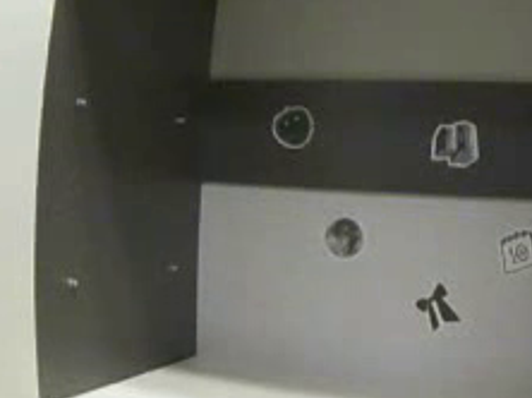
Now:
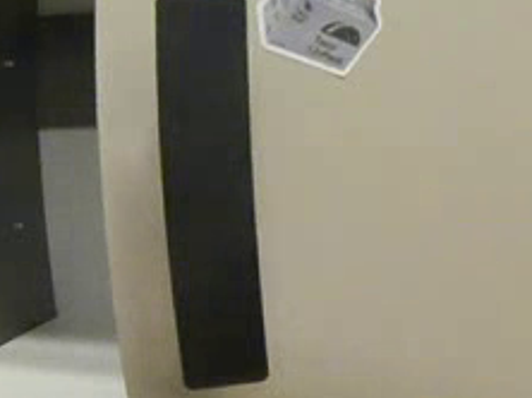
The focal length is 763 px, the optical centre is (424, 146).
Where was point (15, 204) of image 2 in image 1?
[172, 249]
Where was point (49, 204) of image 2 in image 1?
[202, 252]
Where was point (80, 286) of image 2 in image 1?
[221, 327]
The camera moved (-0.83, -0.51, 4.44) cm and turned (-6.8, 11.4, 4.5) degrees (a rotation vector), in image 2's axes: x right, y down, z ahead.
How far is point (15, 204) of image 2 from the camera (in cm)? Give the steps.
Match in image 1: (172, 249)
Lens distortion: too large to triangulate
Estimated depth ≈ 60.8 cm
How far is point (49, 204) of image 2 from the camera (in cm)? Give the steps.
Match in image 1: (202, 252)
Lens distortion: too large to triangulate
Estimated depth ≈ 65.0 cm
